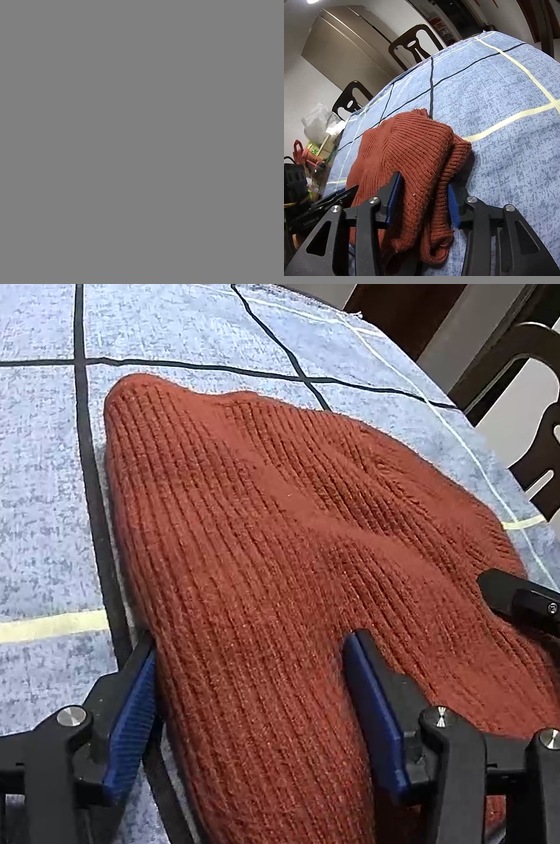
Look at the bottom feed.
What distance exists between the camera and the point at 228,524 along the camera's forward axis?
0.405 ft

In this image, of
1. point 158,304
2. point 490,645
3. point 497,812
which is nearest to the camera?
point 497,812

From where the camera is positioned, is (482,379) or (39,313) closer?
(39,313)

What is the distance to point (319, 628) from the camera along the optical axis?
11.6 centimetres

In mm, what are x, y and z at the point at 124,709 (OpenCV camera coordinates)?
(-35, 34, 83)

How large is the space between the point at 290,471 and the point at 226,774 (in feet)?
0.38

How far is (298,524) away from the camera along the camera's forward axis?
0.13 m

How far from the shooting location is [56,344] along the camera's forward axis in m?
0.18

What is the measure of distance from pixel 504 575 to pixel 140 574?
0.15 metres

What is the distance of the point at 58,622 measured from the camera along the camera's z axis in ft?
0.36

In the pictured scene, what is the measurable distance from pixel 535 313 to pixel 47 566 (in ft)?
10.04

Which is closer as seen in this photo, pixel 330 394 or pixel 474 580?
pixel 474 580

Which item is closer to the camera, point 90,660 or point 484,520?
point 90,660

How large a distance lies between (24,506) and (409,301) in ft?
9.53

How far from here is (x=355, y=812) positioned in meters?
0.09

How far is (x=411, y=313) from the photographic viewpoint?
7.630 ft

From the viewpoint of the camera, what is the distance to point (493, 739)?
7.8 cm

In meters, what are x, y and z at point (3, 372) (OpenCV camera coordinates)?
(-0.144, -0.098, 0.155)

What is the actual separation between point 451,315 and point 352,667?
10.173ft

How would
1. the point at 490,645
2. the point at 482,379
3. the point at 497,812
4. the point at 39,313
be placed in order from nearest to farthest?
the point at 497,812 < the point at 490,645 < the point at 39,313 < the point at 482,379

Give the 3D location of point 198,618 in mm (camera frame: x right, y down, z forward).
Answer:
(-21, 15, 104)

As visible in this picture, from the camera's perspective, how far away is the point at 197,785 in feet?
0.30

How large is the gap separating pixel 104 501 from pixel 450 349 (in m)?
3.04
